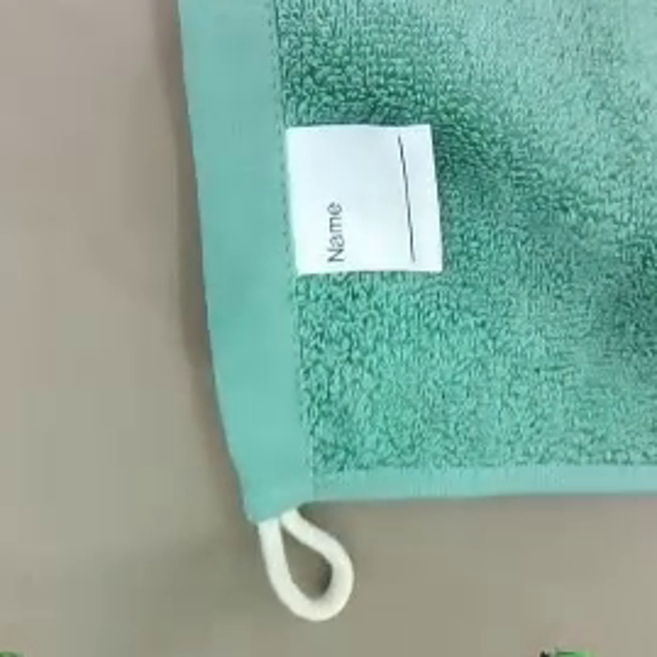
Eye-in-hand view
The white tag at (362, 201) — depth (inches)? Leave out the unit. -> 7.0
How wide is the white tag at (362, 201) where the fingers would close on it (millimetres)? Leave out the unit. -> 31
